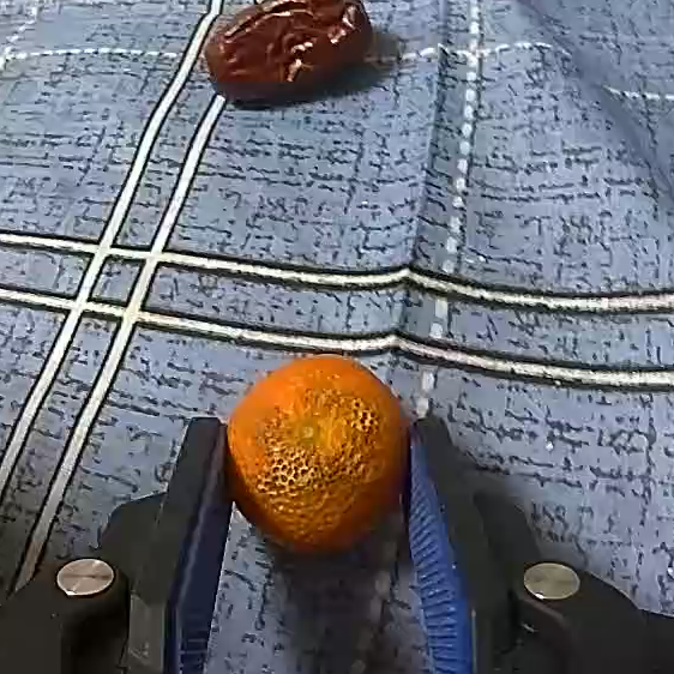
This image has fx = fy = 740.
If a robot cleared objects in order of distance from the camera, farthest first, would the orange at (316, 441) be cleared before the red date at (289, 46)?

no

Would it be correct to say the red date at (289, 46) sits farther from the lens than the orange at (316, 441)?

yes

